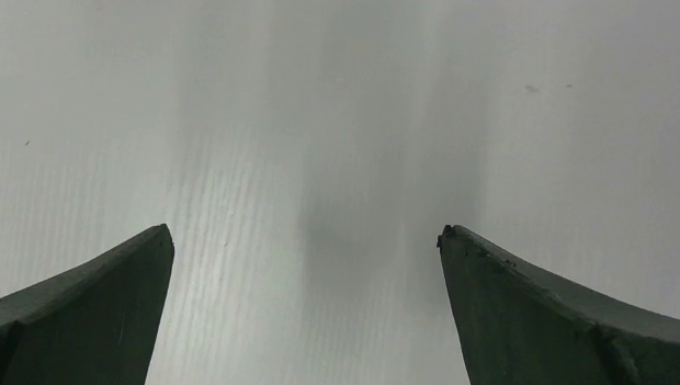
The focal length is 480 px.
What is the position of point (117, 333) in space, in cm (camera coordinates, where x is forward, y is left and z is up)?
(10.4, 5.0, -3.2)

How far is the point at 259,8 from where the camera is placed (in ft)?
0.752

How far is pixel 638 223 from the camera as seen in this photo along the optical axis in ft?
0.709

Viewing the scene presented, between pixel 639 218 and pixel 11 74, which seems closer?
pixel 639 218

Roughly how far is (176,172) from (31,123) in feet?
0.280

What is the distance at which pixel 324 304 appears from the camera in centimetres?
22.6

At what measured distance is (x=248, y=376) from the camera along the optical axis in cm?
22.9

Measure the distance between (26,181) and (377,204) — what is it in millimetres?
183

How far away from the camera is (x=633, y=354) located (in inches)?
2.53

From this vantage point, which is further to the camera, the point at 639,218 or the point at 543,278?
the point at 639,218

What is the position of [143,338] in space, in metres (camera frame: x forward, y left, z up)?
(0.121, 0.052, -0.038)

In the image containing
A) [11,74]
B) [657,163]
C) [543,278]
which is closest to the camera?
[543,278]

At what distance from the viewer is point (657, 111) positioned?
0.216 metres

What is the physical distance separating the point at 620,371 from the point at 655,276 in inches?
7.06

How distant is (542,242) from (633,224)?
39 mm

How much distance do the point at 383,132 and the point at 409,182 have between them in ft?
0.087

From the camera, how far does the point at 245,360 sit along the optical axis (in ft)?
0.750

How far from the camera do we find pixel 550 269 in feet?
0.718

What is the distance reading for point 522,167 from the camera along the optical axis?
0.721 feet

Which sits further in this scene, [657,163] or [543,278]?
[657,163]

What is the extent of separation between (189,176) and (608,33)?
206mm

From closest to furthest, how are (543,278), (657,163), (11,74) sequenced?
(543,278)
(657,163)
(11,74)

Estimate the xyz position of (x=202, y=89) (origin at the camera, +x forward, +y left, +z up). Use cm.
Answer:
(23.1, 6.9, 5.1)
